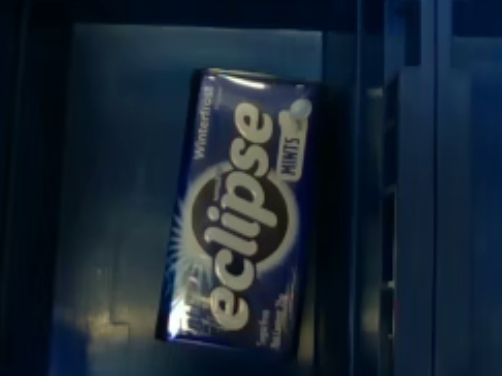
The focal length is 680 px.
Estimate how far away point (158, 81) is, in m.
0.21
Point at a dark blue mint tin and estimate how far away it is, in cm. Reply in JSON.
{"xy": [234, 269], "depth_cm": 18.4}
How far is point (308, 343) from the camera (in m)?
0.20
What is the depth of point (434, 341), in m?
0.12
